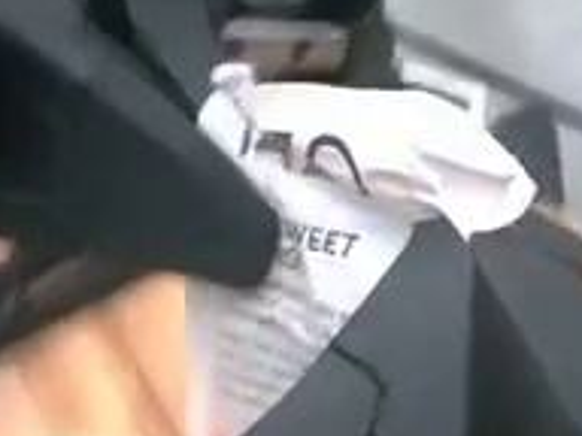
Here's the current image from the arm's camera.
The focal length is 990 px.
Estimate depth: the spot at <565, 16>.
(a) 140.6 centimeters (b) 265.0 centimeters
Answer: b
